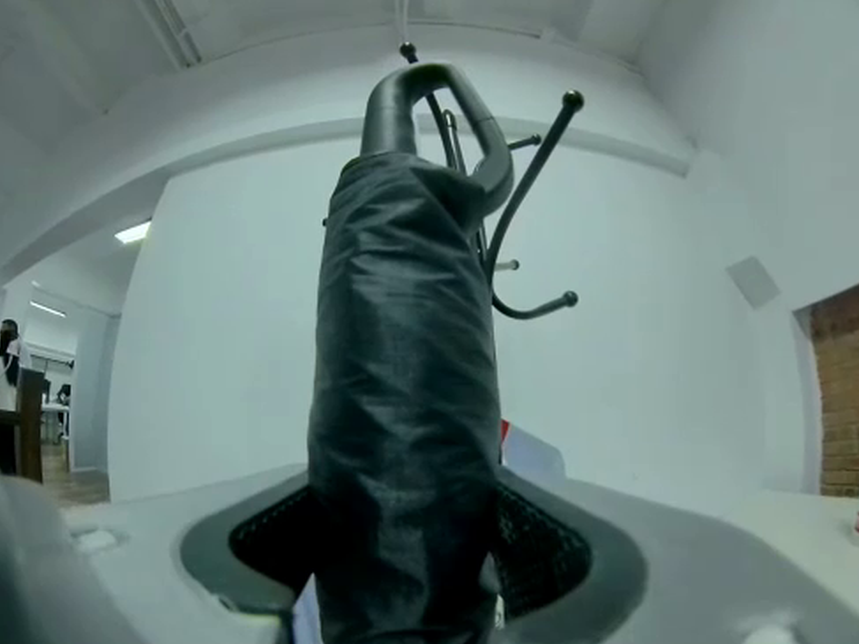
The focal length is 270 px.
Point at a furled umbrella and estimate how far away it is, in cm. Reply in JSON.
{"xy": [408, 390], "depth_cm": 7.6}
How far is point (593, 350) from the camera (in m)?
0.622
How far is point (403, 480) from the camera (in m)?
0.070
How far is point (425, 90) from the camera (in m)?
0.126
